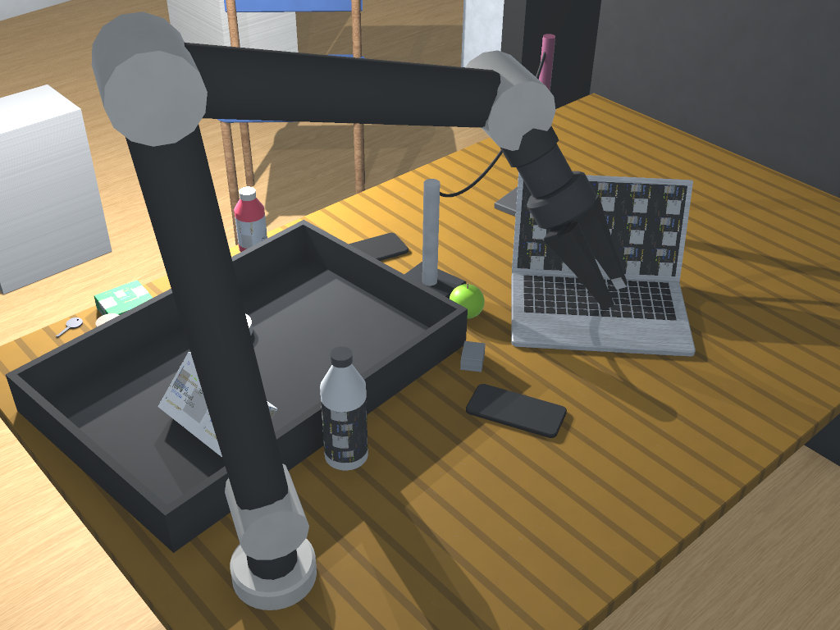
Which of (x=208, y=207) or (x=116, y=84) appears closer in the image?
(x=116, y=84)

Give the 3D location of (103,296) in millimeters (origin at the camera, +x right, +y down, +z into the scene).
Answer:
(-550, -32, 1689)

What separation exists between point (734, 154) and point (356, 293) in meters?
0.986

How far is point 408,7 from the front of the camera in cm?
469.7

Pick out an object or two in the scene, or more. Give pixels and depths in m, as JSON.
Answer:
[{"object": "key", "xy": [71, 325], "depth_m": 1.666}, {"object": "bottle", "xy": [249, 219], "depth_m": 1.797}]

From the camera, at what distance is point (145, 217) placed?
3168 mm

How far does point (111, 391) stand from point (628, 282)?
91.7 centimetres

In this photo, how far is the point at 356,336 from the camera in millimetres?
1651

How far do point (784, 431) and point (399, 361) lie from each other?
23.57 inches

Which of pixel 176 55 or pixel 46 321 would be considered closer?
pixel 176 55

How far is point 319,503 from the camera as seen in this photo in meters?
1.361

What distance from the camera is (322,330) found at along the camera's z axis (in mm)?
1662

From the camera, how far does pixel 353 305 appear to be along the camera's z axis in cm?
172.0

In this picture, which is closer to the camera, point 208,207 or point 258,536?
point 208,207

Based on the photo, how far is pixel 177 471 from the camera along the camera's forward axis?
55.19 inches

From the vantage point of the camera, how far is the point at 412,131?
12.044 ft

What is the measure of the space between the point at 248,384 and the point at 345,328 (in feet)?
2.135

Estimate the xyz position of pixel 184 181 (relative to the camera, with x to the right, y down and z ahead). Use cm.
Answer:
(-20.7, -11.7, 85.4)
